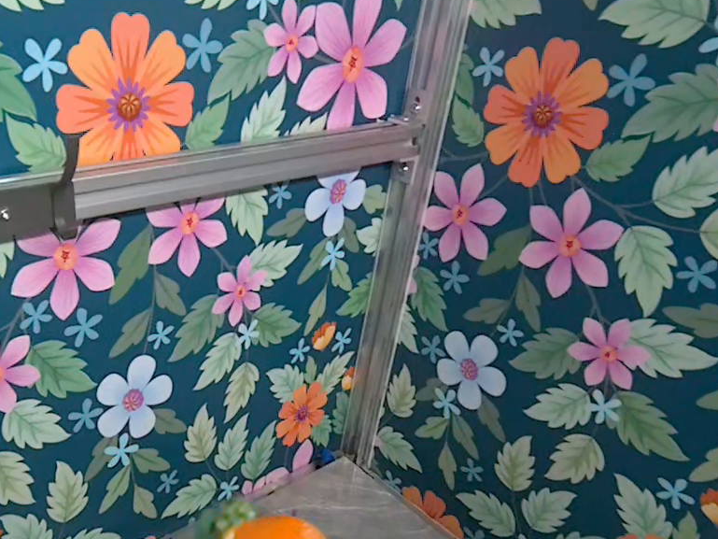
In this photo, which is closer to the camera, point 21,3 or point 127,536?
point 21,3

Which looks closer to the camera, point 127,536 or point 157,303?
point 157,303

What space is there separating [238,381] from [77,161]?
32.1 centimetres

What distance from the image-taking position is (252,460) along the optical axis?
753mm

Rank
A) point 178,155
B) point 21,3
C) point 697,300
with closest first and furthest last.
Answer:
point 21,3 < point 178,155 < point 697,300

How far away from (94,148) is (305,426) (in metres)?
0.458

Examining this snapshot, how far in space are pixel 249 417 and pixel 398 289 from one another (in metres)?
0.234

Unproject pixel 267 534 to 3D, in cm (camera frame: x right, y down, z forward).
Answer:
(-8.9, 24.2, 57.7)

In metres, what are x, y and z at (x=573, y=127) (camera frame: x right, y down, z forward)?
(0.183, -0.113, 0.653)

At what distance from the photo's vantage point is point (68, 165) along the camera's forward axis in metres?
0.429

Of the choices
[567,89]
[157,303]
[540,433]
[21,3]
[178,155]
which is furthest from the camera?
[540,433]

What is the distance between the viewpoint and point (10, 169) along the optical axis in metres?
0.432

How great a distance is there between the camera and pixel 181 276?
58.2 centimetres

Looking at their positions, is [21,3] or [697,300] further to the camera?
[697,300]

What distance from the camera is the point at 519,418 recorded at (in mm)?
739

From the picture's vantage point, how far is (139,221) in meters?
0.529

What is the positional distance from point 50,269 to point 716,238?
1.782 ft

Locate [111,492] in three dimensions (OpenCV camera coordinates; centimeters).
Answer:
(-26.1, 21.9, 60.1)

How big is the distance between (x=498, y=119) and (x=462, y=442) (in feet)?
1.149

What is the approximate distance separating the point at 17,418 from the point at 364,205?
430mm

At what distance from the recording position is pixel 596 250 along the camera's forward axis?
2.155ft

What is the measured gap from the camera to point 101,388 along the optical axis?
0.552m

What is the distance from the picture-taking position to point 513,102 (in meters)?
0.685
